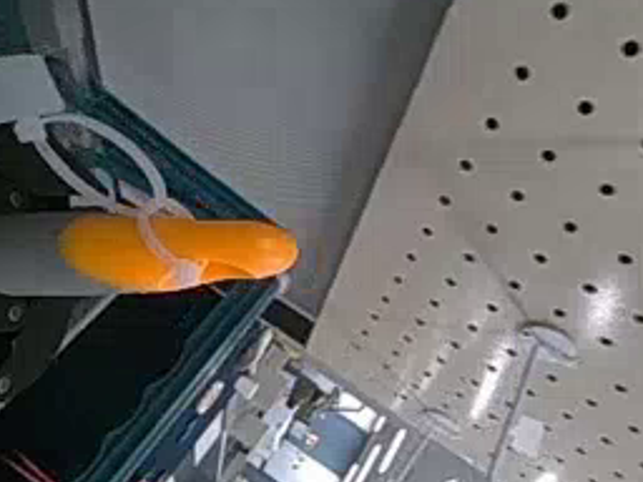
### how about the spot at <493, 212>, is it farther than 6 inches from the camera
Yes.

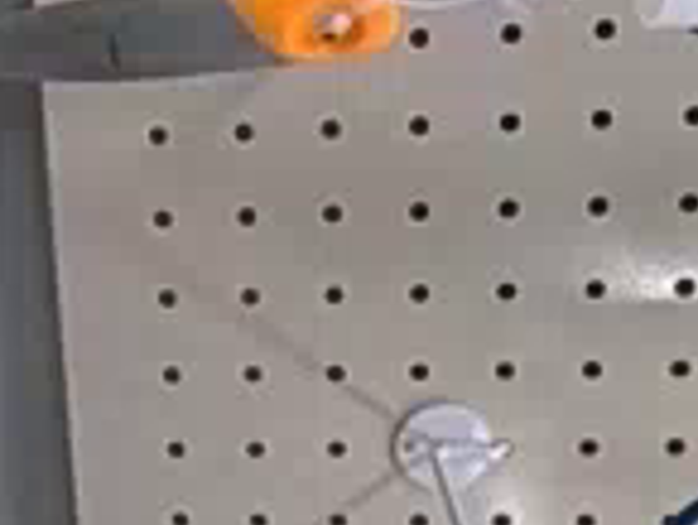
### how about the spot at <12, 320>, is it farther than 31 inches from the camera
No.

